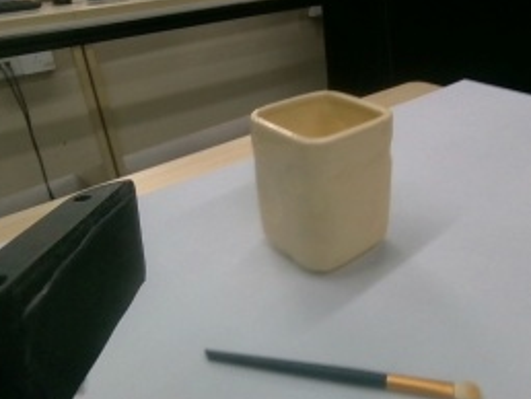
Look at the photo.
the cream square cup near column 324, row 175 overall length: 5in
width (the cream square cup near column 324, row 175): 4in
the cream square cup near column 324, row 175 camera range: 11in
